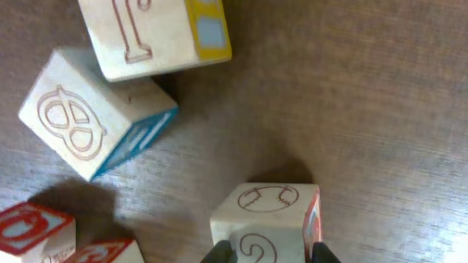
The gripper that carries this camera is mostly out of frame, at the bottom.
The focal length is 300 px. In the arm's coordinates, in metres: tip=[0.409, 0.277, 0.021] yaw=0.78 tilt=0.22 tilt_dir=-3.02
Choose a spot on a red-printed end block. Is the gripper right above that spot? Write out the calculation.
Red-printed end block: pixel (28, 222)
Where the gripper would land: (269, 256)
Gap right in the picture ≈ -0.115 m
Gap up in the picture ≈ -0.013 m (measured in the arm's xy plane; from this camera angle, the point appears above the landing spot)
Picture right, in the arm's axes = (cos(yaw), sin(yaw)) = (cos(0.78), sin(0.78)) = (0.711, 0.703)
Picture up, in the arm's axes = (-sin(yaw), cos(yaw)) = (-0.703, 0.711)
Move = gap right × picture right + gap up × picture up = -0.115 × (0.711, 0.703) + (-0.013) × (-0.703, 0.711) = (-0.073, -0.090) m
Target = tip + move = (0.409, 0.277) + (-0.073, -0.090) = (0.336, 0.187) m
Length of the move = √((-0.073)² + (-0.090)²) = 0.116 m
Lined up (within 0.02 m)? 0.116 ≥ 0.02, so no
